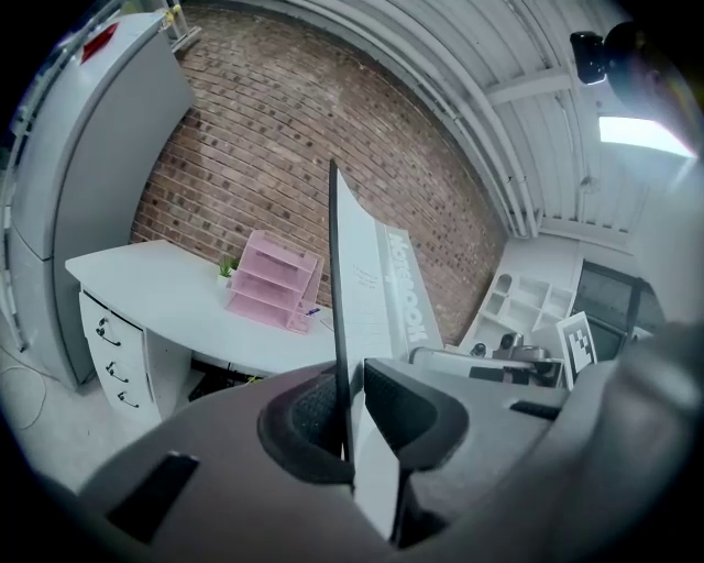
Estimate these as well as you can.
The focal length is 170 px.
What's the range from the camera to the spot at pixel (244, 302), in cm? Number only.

56.9

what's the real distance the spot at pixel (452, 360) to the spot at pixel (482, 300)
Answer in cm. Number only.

256.2

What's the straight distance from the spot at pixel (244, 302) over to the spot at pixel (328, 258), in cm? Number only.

54.0

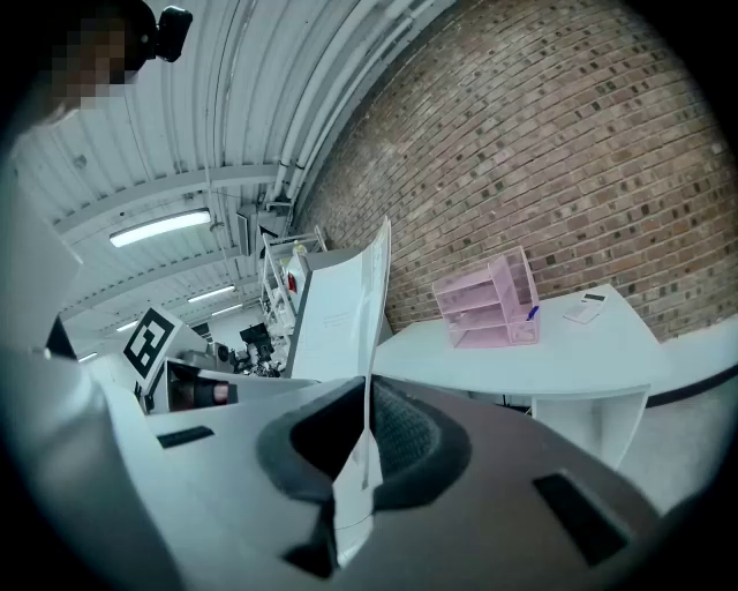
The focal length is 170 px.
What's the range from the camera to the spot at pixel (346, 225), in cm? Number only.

157.1

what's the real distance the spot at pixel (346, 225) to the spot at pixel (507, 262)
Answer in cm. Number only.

132.4

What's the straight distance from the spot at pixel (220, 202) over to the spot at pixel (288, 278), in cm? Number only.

176.9

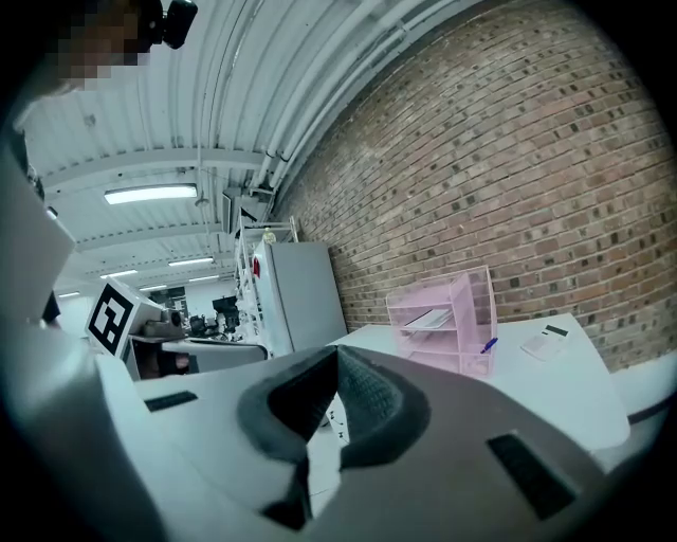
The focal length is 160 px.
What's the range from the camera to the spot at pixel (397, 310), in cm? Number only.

55.3

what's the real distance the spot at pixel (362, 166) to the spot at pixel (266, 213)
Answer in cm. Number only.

192.1

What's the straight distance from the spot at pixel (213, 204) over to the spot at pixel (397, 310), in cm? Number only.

316.8

